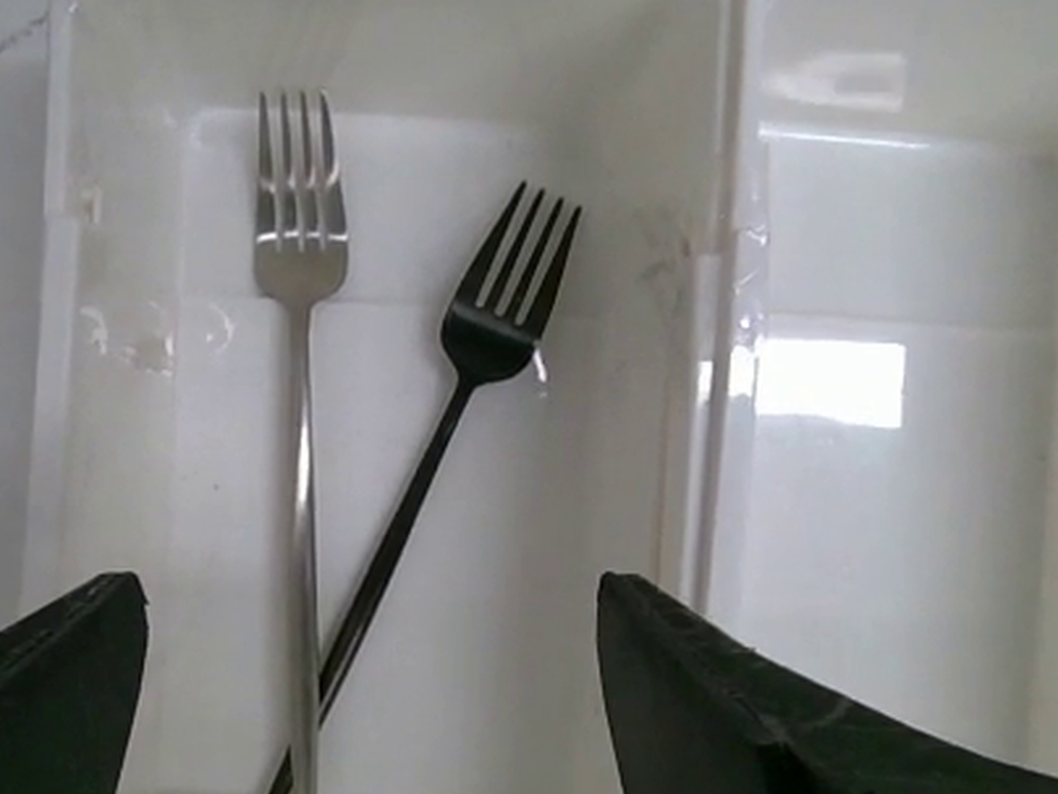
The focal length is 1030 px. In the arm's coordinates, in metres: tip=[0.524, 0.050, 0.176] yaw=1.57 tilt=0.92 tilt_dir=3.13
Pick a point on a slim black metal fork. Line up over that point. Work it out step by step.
Slim black metal fork: at (449, 417)
Going straight down, the gripper lands at: (376, 554)
Error right in the image ≈ 0.021 m
Error up in the image ≈ 0.039 m
Image right, in the arm's axes = (cos(yaw), sin(yaw)) = (cos(1.57), sin(1.57)) = (0.001, 1.000)
Image up, in the arm's axes = (-sin(yaw), cos(yaw)) = (-1.000, 0.001)
Move = error right × image right + error up × image up = 0.021 × (0.001, 1.000) + 0.039 × (-1.000, 0.001) = (-0.039, 0.021) m
Target = tip + move = (0.524, 0.050) + (-0.039, 0.021) = (0.485, 0.071) m
Length of the move = √((-0.039)² + 0.021²) = 0.044 m
Already lined up (within 0.02 m)? 0.044 ≥ 0.02, so no
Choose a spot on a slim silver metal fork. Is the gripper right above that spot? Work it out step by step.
Slim silver metal fork: at (302, 496)
Going straight down, the gripper lands at: (376, 554)
Error right in the image ≈ -0.021 m
Error up in the image ≈ 0.017 m
Image right, in the arm's axes = (cos(yaw), sin(yaw)) = (cos(1.57), sin(1.57)) = (0.001, 1.000)
Image up, in the arm's axes = (-sin(yaw), cos(yaw)) = (-1.000, 0.001)
Move = error right × image right + error up × image up = -0.021 × (0.001, 1.000) + 0.017 × (-1.000, 0.001) = (-0.017, -0.021) m
Target = tip + move = (0.524, 0.050) + (-0.017, -0.021) = (0.507, 0.029) m
Length of the move = √((-0.017)² + (-0.021)²) = 0.027 m
Lined up (within 0.02 m)? 0.027 ≥ 0.02, so no
